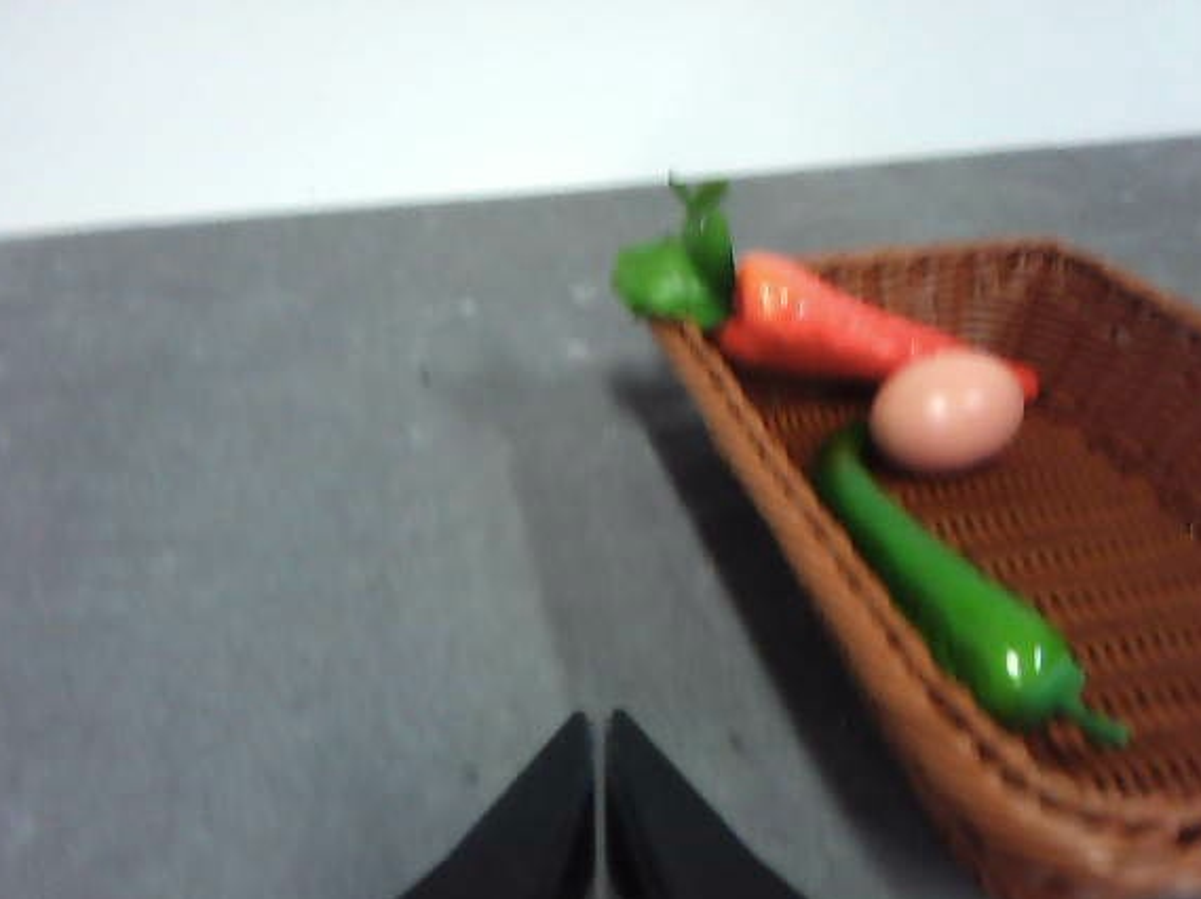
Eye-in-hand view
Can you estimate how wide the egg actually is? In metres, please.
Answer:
around 0.055 m
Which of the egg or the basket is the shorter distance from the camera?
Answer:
the basket
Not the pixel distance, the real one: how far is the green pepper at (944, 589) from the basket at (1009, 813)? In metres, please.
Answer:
around 0.100 m
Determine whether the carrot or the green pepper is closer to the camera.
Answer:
the green pepper
